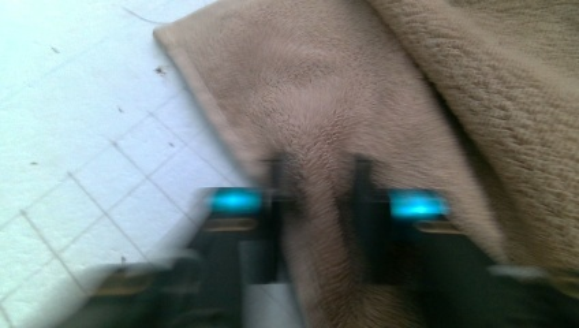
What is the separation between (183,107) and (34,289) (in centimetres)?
8.3

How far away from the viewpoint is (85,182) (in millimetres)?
115

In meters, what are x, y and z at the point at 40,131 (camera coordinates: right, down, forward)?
(-0.106, -0.014, 0.125)

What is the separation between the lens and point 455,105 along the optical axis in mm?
121

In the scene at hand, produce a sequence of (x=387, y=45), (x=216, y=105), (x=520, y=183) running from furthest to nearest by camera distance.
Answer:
(x=387, y=45) > (x=216, y=105) > (x=520, y=183)

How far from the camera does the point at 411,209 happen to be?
0.075 metres

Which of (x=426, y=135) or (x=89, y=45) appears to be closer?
(x=426, y=135)

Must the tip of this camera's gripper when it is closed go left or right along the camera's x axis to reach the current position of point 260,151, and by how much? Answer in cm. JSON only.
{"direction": "left", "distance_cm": 2.0}

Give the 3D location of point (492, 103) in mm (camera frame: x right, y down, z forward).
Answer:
(77, -23, 111)

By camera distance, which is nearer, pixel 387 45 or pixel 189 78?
pixel 189 78

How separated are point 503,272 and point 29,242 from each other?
0.142 meters

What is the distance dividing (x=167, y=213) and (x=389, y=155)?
85mm

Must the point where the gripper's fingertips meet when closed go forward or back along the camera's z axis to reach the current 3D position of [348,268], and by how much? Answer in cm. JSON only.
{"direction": "back", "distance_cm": 2.7}

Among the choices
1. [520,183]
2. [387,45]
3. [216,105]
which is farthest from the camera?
[387,45]

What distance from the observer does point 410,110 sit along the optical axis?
124mm

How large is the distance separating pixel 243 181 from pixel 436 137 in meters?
0.076

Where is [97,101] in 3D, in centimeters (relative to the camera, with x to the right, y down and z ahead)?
(-8.7, -2.8, 13.3)

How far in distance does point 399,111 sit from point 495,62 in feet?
0.149

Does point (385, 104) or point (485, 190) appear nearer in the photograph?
point (485, 190)

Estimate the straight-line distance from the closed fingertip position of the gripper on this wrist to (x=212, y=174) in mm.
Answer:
40

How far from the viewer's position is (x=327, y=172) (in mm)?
99

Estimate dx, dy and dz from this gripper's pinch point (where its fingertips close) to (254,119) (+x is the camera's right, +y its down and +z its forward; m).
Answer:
(-0.023, -0.025, 0.002)

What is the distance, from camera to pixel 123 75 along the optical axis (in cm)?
14.0

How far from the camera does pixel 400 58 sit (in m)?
0.143

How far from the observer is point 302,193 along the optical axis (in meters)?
0.095

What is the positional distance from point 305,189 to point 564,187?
8.2 cm

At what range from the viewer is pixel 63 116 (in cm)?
12.9
